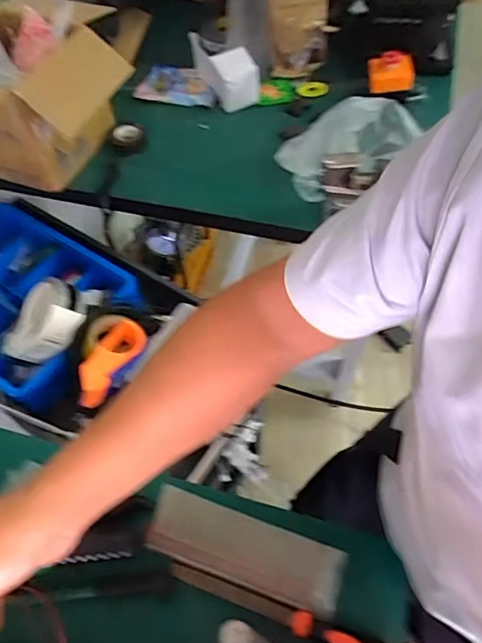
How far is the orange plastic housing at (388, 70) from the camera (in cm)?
98.1
